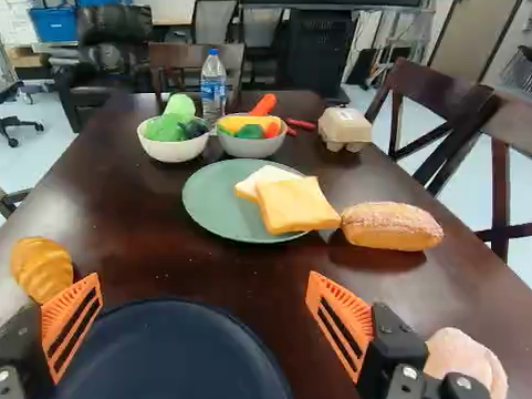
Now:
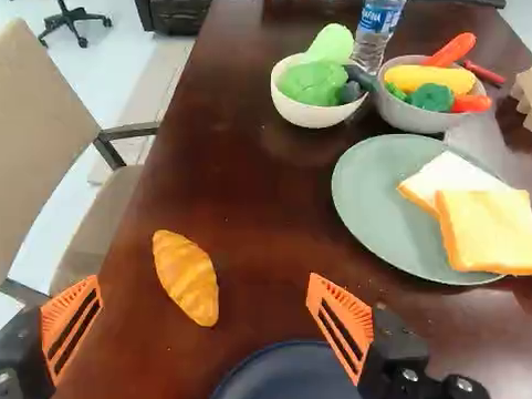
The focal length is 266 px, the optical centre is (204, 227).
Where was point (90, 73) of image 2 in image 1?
[17, 166]
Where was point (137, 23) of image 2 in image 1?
[67, 127]
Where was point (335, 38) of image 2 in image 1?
[178, 101]
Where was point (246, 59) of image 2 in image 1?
[130, 127]
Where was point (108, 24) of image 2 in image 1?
[41, 129]
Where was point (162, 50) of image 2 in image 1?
hidden
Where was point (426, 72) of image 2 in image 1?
[246, 119]
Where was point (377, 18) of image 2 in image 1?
[209, 90]
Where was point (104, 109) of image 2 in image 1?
hidden
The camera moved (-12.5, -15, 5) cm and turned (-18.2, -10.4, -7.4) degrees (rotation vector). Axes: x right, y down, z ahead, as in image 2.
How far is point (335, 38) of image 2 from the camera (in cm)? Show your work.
Same point in image 1: (178, 101)
Lens distortion: small
Without the rotation = (178, 101) rotated by (18.2, 10.4, 7.4) degrees = (253, -26)
Shift in x = 253 - 335 = -82 px
Pixels from centre = 253 - 204 = 49 px
Depth = (focal length × move right - pixels from centre × move ahead) / shift = (266 × (-12.5) - 49 × 5) / (-82) = (-3325 - 245) / (-82) = -3570 / (-82) = 43.5 cm
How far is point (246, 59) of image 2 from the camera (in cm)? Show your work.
Same point in image 1: (130, 127)
Lens distortion: small
Without the rotation = (130, 127) rotated by (18.2, 10.4, 7.4) degrees = (192, 11)
Shift in x = 192 - 246 = -54 px
Pixels from centre = 192 - 204 = -12 px
Depth = (focal length × move right - pixels from centre × move ahead) / shift = (266 × (-12.5) - (-12) × 5) / (-54) = (-3325 - (-60)) / (-54) = -3265 / (-54) = 60.5 cm
